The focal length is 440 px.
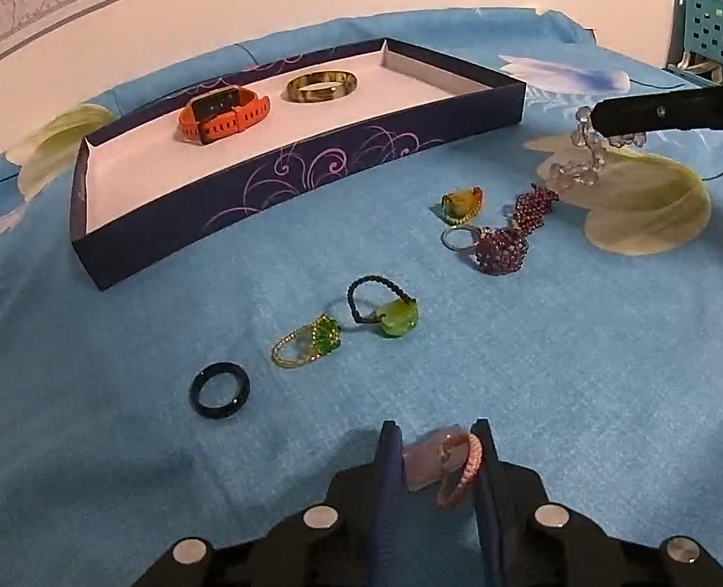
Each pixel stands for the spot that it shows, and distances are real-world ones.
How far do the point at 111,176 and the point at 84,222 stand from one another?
0.332 feet

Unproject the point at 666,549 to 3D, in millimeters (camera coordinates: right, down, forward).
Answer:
(53, 46, 54)

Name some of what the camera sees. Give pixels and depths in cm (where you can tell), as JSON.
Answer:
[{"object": "box", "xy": [301, 180], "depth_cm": 22.7}, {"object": "blue cloth", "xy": [570, 364], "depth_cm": 13.9}, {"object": "orange charm", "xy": [462, 203], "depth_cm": 19.9}, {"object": "pink ring", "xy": [460, 470]}, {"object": "bangle", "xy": [320, 85]}, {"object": "black ring", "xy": [220, 390]}]

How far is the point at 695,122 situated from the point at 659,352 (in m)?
0.105

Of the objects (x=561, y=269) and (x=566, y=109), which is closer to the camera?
(x=561, y=269)

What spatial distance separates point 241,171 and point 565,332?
16.4cm

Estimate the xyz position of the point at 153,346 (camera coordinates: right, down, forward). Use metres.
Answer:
(-0.087, 0.020, 0.165)

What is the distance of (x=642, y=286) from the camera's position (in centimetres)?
16.1

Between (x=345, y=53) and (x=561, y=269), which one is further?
(x=345, y=53)

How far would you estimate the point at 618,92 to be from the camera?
13.66 inches

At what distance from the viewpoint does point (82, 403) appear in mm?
146

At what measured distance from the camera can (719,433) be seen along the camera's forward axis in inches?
4.23

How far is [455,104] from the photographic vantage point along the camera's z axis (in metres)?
0.246

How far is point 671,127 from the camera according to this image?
0.509ft

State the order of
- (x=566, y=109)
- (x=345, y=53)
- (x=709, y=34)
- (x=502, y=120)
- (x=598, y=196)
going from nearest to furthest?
(x=598, y=196), (x=502, y=120), (x=566, y=109), (x=345, y=53), (x=709, y=34)

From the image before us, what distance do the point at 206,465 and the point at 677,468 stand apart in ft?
0.501

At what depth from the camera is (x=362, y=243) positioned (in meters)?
0.197

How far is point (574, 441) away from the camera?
4.65 inches
